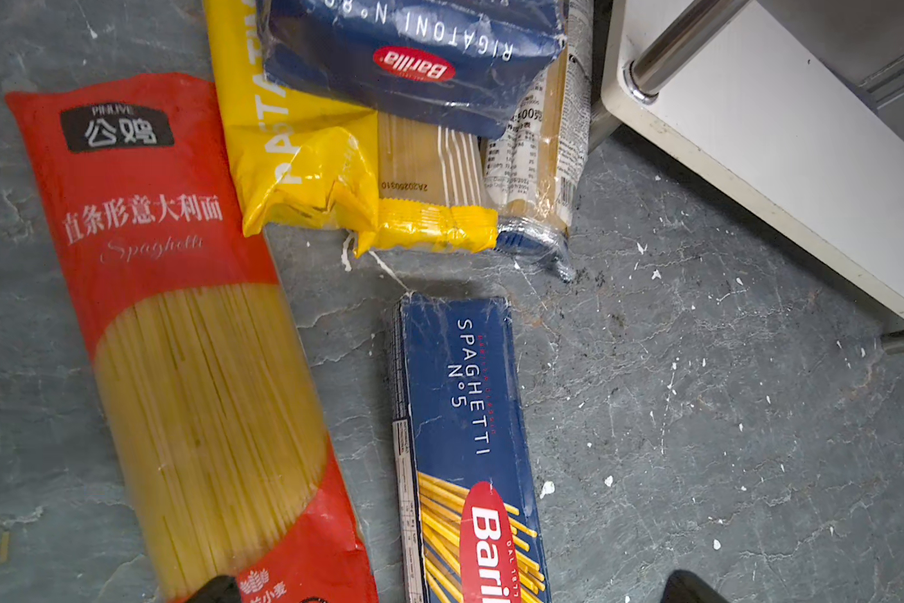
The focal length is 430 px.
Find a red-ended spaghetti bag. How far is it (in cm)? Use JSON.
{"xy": [233, 479], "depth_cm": 18.0}
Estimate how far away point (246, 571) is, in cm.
17.0
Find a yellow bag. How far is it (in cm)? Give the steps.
Location: (302, 142)
Edges: (224, 129), (366, 108)
Size in pixels = √((366 - 224)² + (129 - 108)²) = 144 px
Real size ≈ 7.3 cm
Depth = focal length · real size / size in pixels = 430 · 7.3 / 144 = 21.8 cm
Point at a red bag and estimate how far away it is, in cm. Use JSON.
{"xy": [122, 142], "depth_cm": 18.7}
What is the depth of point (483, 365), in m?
0.23
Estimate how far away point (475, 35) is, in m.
0.20
